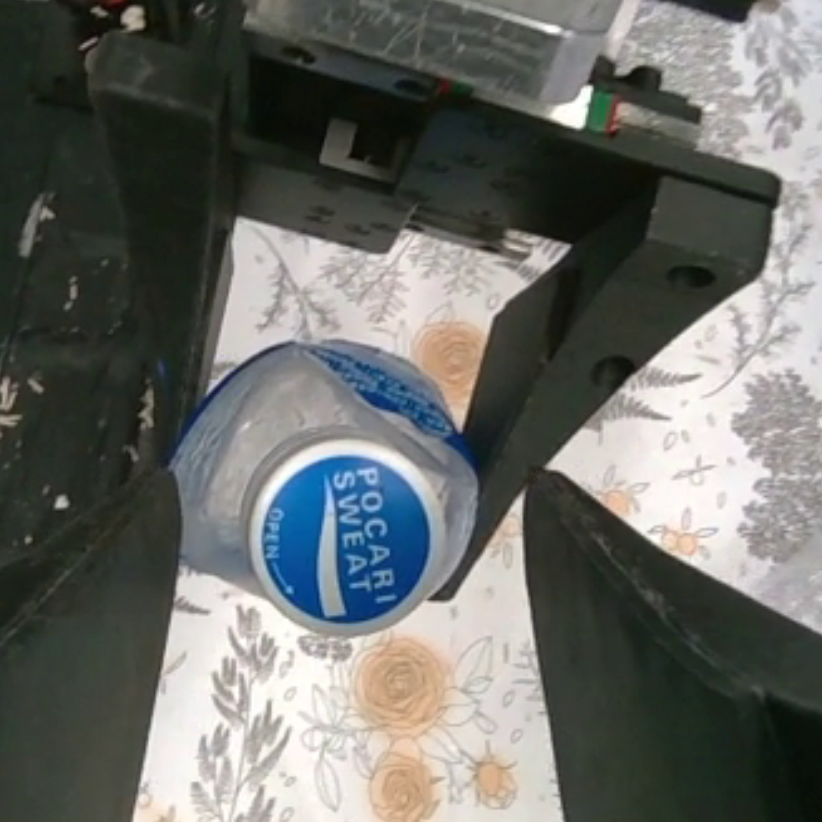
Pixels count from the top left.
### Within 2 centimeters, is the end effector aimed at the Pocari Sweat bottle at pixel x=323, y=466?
Yes.

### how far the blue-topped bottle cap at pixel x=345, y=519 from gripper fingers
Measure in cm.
0.6 centimeters.

